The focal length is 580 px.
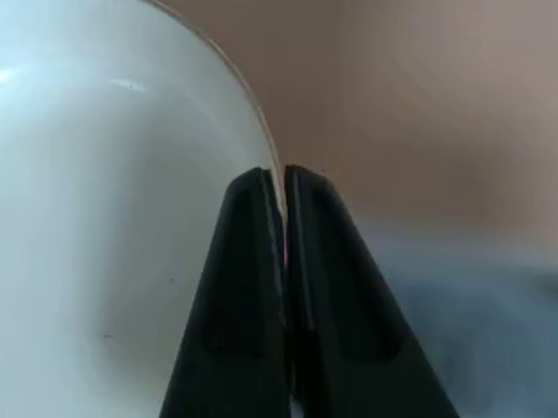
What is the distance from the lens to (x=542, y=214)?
153 mm

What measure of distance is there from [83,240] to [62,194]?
15 millimetres

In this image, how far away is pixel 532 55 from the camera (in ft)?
0.526

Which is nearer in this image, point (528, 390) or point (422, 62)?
point (422, 62)

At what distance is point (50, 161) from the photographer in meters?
0.158

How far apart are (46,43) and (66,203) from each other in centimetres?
4.5

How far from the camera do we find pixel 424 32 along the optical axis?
16.9 cm

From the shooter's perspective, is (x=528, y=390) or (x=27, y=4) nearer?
(x=27, y=4)

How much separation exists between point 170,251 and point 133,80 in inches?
1.86

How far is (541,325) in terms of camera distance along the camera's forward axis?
0.831 m

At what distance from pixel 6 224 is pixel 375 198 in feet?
0.341

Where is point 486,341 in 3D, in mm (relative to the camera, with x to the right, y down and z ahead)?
(293, 188, 847)

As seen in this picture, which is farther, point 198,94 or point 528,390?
point 528,390

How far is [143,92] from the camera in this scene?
0.496 feet

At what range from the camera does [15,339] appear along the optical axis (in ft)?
0.499

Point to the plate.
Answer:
[9, 237]

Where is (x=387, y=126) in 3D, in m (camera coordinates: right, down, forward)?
(0.030, -0.024, 0.166)

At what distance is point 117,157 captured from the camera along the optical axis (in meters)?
0.153
